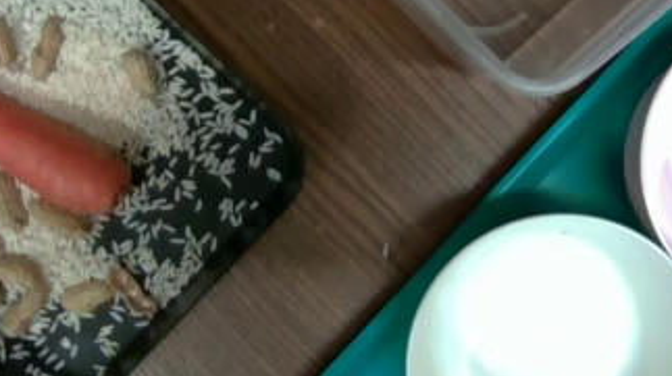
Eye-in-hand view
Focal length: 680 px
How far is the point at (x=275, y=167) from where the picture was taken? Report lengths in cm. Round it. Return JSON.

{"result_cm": 30}

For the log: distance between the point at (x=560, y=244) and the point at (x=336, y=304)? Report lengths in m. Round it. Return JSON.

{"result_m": 0.10}

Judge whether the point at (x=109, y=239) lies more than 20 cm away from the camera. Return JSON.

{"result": true}

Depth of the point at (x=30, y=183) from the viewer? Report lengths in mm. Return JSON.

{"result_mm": 288}

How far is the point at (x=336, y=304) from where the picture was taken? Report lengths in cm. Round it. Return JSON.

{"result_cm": 31}

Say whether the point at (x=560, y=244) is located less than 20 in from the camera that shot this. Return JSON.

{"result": true}

